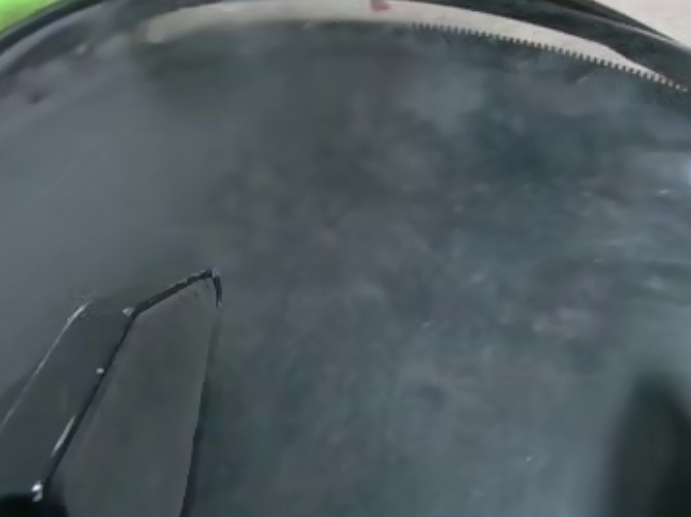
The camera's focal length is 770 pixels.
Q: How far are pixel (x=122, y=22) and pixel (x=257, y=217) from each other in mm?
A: About 55 mm.
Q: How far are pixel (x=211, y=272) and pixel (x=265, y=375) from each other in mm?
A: About 18 mm.
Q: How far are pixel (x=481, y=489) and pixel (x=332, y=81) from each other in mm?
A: About 82 mm.
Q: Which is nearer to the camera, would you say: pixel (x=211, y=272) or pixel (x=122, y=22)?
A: Pixel (x=211, y=272).
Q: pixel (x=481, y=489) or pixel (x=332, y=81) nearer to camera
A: Pixel (x=481, y=489).
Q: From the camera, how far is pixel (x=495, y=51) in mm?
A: About 151 mm.
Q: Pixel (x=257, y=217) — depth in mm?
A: About 130 mm.
